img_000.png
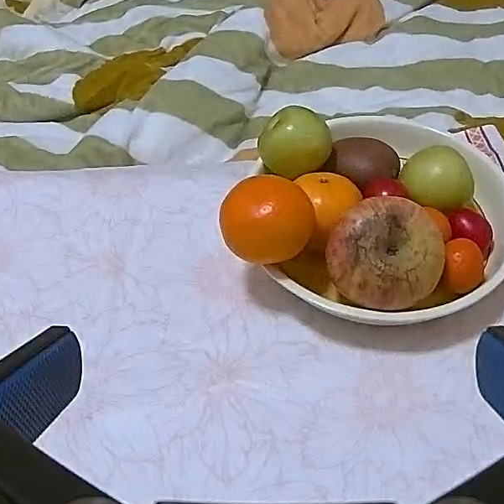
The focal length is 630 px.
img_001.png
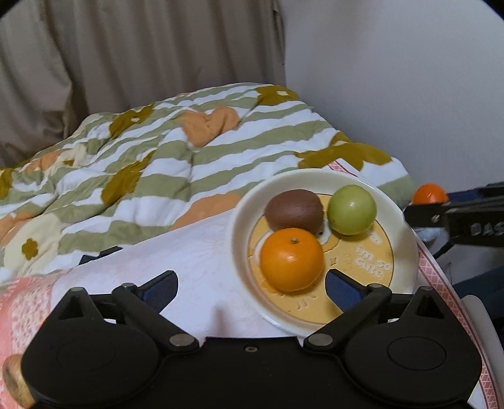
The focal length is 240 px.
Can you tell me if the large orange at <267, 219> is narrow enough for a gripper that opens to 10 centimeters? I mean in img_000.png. Yes
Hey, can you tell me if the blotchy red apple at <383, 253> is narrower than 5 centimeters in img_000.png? No
